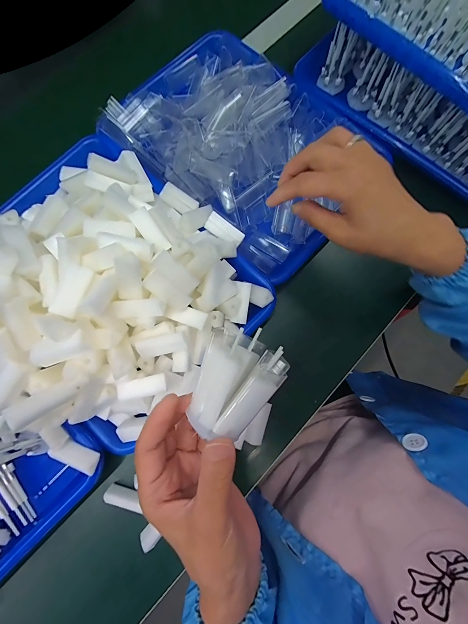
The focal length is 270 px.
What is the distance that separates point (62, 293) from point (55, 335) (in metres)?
0.042

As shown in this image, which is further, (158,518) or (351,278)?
(351,278)

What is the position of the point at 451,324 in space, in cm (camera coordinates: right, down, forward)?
(23.7, 1.4, 29.2)

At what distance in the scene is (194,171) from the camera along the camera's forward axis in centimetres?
33.6

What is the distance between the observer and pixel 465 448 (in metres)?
0.222

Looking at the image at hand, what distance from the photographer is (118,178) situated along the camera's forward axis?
11.94 inches

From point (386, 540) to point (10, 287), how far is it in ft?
1.174

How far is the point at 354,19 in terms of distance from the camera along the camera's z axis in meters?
0.300

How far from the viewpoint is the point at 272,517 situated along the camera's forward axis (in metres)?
0.268

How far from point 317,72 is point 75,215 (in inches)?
15.17

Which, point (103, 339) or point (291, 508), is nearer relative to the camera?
point (103, 339)

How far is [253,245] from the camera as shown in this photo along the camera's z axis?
34.0cm

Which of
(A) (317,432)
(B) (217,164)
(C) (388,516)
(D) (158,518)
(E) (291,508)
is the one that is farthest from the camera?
(A) (317,432)

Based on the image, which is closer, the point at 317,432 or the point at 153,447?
the point at 153,447

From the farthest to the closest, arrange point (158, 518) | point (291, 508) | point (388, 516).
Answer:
point (291, 508) → point (388, 516) → point (158, 518)

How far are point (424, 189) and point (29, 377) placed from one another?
0.509 meters

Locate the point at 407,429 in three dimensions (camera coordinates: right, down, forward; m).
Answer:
(0.173, 0.117, 0.266)

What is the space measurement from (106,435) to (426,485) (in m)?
0.296

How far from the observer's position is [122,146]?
349 millimetres

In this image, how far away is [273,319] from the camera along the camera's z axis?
1.276ft

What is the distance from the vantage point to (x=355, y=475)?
0.258m

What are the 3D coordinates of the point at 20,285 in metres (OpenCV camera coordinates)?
(-0.182, -0.022, 0.228)

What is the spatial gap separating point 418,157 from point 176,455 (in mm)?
439
